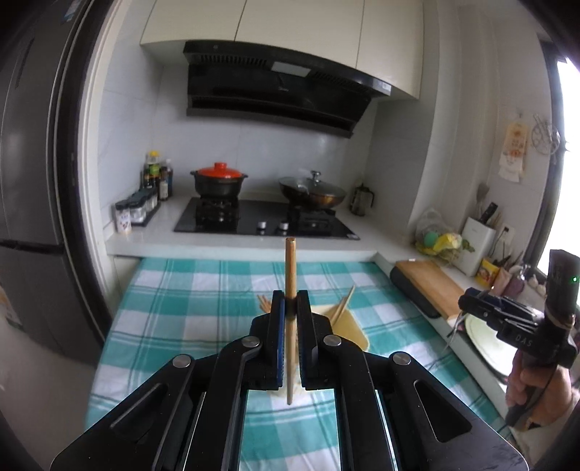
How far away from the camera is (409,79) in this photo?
29.44 inches

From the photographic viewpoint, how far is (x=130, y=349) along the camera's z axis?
1.136ft

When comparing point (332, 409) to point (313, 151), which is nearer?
point (332, 409)

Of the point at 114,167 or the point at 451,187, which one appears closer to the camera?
the point at 114,167

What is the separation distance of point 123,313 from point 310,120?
114.0 cm

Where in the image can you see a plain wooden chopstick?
(290, 275)

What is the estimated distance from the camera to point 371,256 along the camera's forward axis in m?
0.864

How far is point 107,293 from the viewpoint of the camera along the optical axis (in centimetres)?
58.9

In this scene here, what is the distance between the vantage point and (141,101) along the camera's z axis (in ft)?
2.228

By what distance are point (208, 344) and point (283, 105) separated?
1021mm

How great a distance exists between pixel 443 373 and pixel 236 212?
93.2 cm

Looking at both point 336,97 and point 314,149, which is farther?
point 314,149

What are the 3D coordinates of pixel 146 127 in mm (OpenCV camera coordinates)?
(-678, -538, 812)

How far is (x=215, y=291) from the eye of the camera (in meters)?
0.587

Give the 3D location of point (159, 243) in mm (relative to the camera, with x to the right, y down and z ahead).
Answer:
(-420, 11, 647)

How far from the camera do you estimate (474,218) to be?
2.603 ft

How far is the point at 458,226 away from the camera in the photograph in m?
0.838

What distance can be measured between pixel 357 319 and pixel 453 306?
1.049 ft
